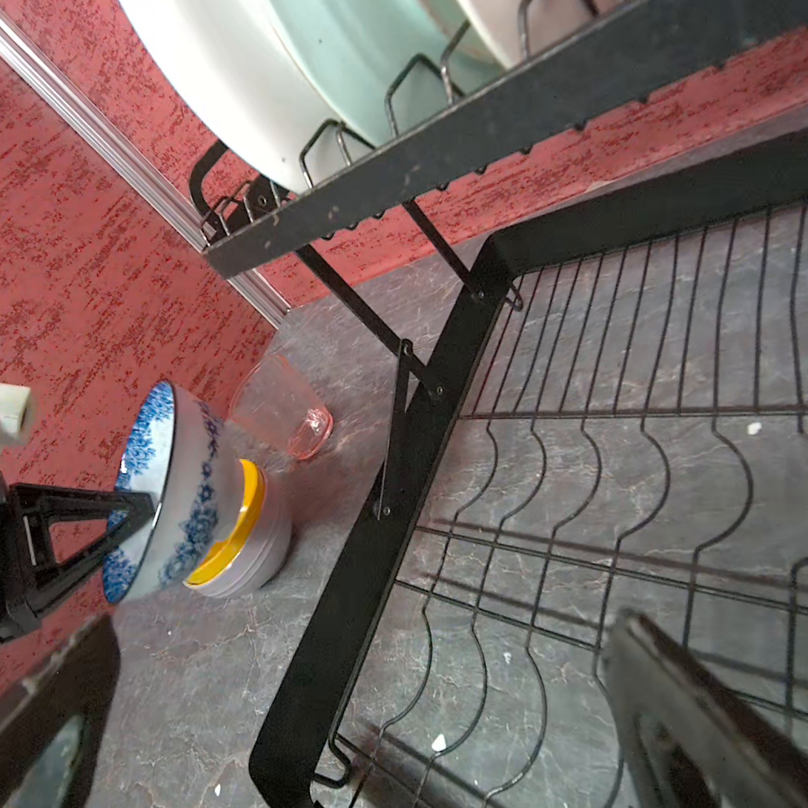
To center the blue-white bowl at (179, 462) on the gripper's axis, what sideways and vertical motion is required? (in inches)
You'd move 3.3 inches left and 2.6 inches down.
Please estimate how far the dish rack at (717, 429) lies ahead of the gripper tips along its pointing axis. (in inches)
6.2 inches more.
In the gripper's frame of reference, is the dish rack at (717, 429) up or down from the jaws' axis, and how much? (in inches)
It's 2.5 inches down in the gripper's frame.
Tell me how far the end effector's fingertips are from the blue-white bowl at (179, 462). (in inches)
Around 6.9 inches, I'd say.
